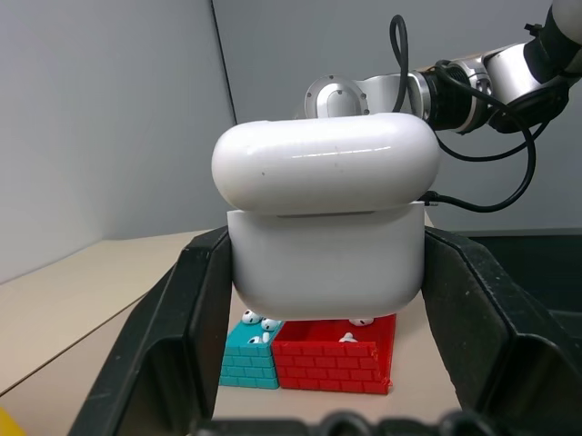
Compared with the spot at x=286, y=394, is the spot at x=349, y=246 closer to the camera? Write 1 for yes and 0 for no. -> 1
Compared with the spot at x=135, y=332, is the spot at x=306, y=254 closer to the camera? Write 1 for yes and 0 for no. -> 0
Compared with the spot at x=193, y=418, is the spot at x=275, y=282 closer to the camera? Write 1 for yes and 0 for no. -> 0
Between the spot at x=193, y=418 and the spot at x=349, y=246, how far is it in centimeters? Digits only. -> 4.9
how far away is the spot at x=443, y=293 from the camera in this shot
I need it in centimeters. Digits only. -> 8.2
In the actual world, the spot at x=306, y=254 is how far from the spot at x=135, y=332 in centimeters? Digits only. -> 4.2
